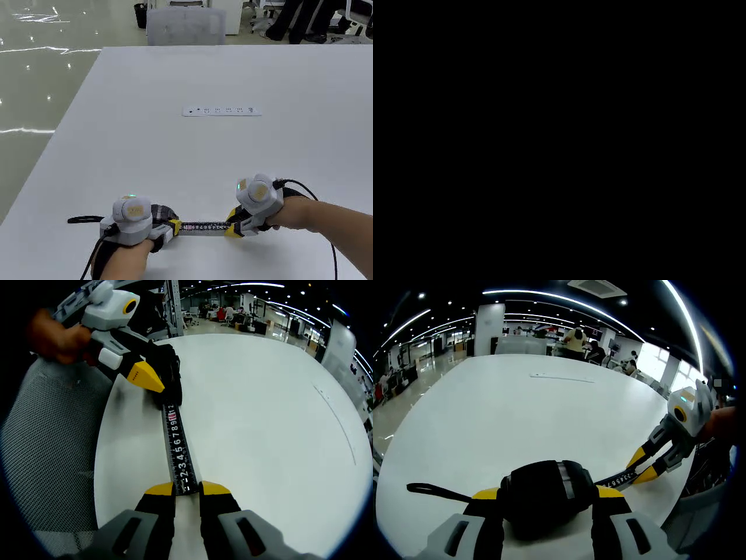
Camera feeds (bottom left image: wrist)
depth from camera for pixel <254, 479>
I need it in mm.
123 millimeters.
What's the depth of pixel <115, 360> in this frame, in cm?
11 centimeters.
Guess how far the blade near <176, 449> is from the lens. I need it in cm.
14 centimeters.
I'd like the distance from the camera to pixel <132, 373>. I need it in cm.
12 centimeters.
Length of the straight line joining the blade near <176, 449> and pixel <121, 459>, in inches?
3 inches.
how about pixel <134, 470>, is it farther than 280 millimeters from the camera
No.
